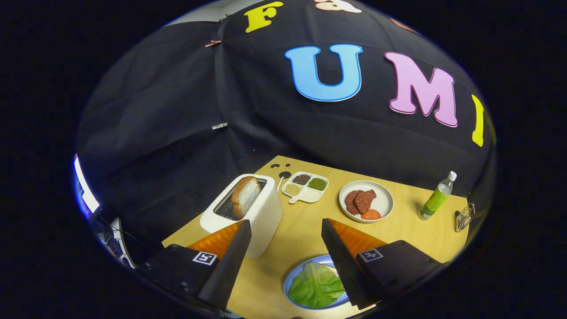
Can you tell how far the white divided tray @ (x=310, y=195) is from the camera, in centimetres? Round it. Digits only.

51

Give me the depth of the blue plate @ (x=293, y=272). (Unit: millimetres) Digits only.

258

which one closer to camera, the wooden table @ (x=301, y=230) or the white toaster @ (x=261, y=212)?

white toaster

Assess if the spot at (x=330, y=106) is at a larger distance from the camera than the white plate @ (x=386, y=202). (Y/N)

Y

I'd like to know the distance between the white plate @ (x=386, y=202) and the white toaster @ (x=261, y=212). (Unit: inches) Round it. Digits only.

17

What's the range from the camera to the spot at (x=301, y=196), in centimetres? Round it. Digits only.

50

